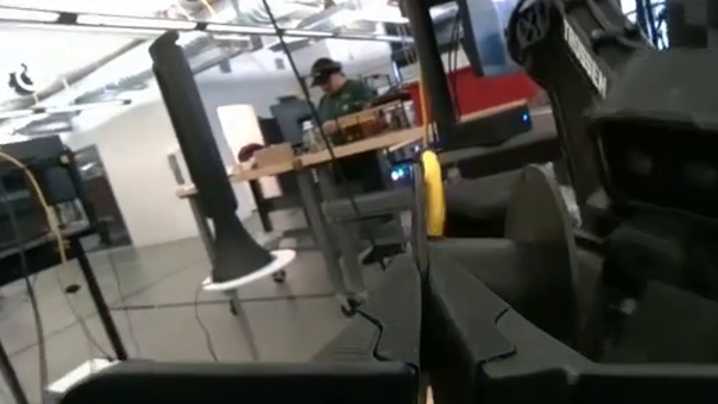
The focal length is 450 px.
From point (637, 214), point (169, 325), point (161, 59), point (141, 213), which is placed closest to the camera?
point (637, 214)

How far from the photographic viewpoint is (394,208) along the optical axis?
2.42m

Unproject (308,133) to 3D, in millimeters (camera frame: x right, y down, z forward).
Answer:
(-285, -388, 2575)

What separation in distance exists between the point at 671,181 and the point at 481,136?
75.4 cm

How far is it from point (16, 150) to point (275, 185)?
1.65m

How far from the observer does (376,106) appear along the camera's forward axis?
230.3 cm

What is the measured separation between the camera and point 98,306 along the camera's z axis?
8.618 ft

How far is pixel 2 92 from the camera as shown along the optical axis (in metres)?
4.47

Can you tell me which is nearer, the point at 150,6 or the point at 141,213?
the point at 150,6

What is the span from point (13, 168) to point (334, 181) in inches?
61.21

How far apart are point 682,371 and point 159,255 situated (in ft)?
18.83

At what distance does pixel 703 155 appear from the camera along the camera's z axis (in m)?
0.13

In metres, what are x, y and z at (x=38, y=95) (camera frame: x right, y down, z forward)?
(-3.287, -1.093, 4.759)

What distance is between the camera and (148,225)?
5.24 m

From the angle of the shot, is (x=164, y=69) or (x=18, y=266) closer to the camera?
(x=164, y=69)

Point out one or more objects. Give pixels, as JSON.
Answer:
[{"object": "yellow cord", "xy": [430, 196]}]

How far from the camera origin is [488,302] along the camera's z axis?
75 mm

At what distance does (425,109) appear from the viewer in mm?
990
